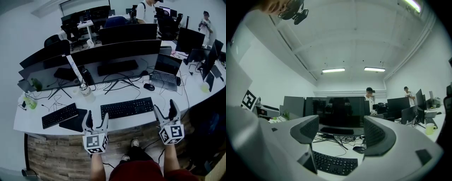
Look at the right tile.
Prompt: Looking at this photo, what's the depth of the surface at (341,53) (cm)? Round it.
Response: 234 centimetres

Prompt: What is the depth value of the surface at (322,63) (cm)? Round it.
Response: 295 centimetres

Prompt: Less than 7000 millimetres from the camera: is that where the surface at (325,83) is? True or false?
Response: true

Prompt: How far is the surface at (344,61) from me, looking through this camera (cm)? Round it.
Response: 276 centimetres

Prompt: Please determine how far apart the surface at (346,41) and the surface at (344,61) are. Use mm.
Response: 1092 millimetres

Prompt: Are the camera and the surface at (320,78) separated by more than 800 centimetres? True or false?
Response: false

